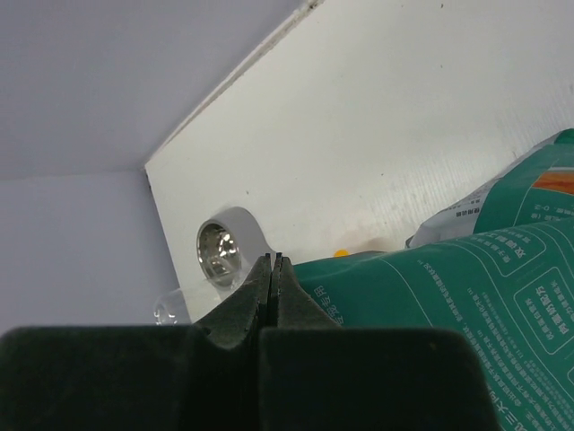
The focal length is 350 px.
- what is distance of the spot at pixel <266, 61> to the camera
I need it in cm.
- 56 centimeters
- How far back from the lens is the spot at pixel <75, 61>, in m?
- 0.47 meters
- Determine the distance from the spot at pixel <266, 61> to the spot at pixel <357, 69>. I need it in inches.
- 7 inches
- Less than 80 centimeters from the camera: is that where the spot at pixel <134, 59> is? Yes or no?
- yes
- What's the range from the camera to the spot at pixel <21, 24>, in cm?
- 38 centimeters
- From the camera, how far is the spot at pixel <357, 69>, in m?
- 0.45 meters
